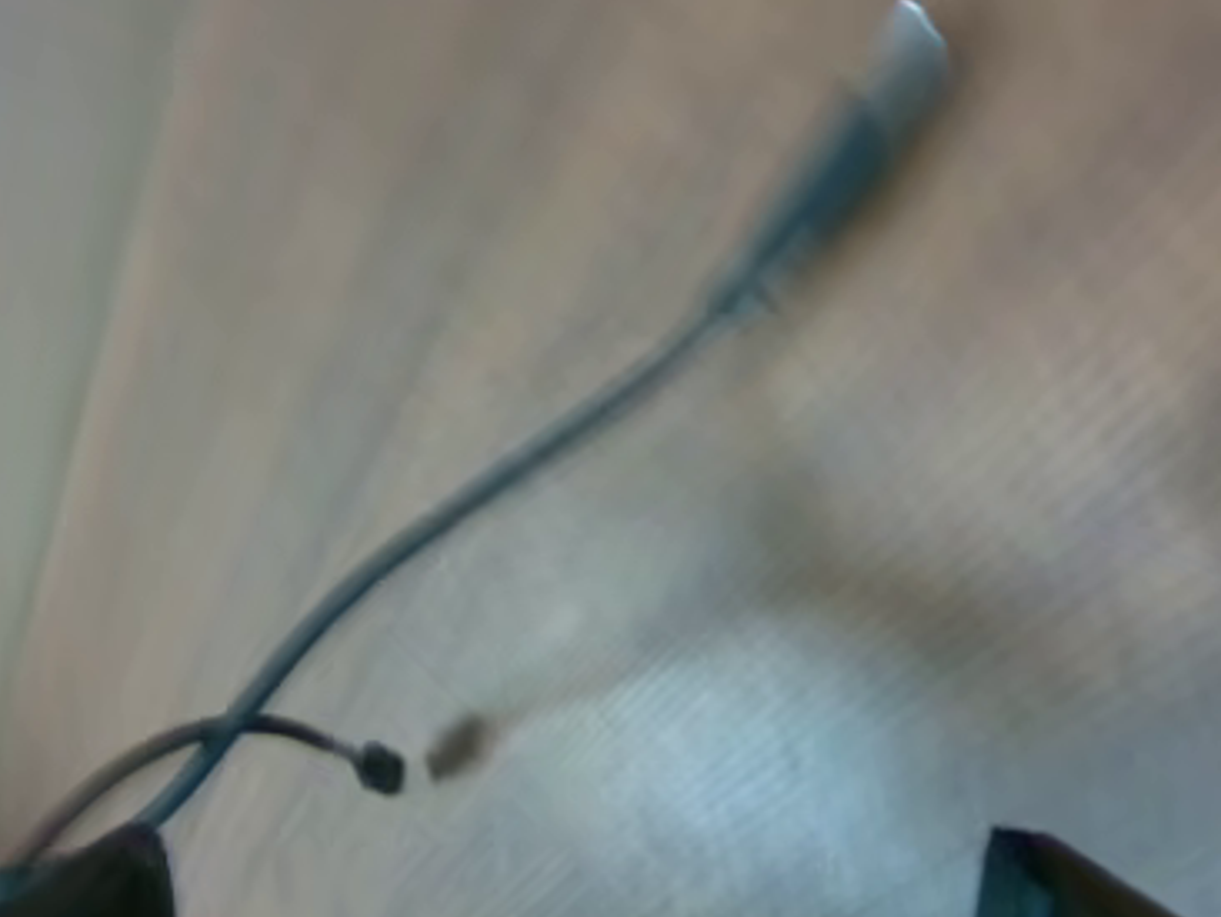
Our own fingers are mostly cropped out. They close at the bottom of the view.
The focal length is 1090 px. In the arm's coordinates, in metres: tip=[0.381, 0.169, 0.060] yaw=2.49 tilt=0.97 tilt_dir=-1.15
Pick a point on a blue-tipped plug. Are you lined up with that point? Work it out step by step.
Blue-tipped plug: at (849, 165)
Spot straight below the gripper: (1036, 746)
Error right in the picture ~ -0.031 m
Error up in the picture ~ 0.082 m
Picture right, in the arm's axes = (cos(yaw), sin(yaw)) = (cos(2.49), sin(2.49)) = (-0.795, 0.606)
Picture up, in the arm's axes = (-sin(yaw), cos(yaw)) = (-0.606, -0.795)
Move = error right * picture right + error up * picture up = -0.031 * (-0.795, 0.606) + 0.082 * (-0.606, -0.795) = (-0.025, -0.084) m
Target = tip + move = (0.381, 0.169) + (-0.025, -0.084) = (0.356, 0.085) m
Length of the move = sqrt((-0.025)**2 + (-0.084)**2) = 0.088 m
Lined up (within 0.02 m)? 0.088 >= 0.02, so no
